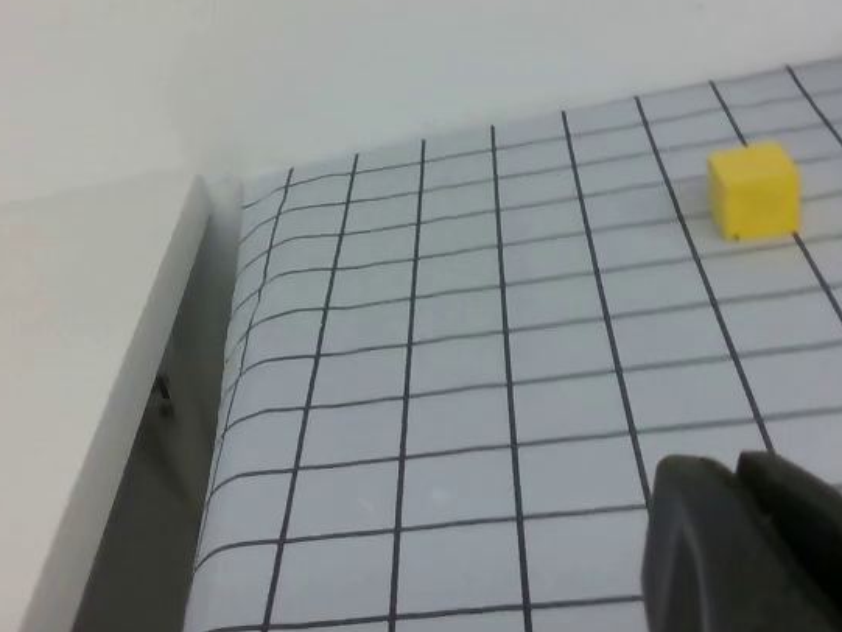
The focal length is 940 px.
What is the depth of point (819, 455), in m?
0.354
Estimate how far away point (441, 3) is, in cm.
62.3
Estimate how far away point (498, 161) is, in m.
0.616
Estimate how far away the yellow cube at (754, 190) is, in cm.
47.5
